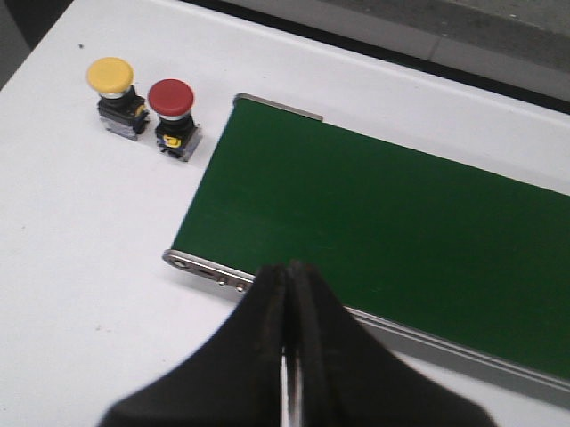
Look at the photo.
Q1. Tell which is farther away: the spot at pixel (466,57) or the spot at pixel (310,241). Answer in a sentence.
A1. It would be the spot at pixel (466,57).

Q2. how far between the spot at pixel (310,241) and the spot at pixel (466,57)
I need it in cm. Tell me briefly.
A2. Roughly 31.0 cm in a straight line.

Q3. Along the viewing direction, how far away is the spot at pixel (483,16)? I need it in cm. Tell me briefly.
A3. Roughly 42.5 cm.

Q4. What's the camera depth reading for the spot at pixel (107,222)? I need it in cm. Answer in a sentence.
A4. I'd estimate 38.5 cm.

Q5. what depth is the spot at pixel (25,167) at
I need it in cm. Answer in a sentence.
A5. I'd estimate 40.2 cm.

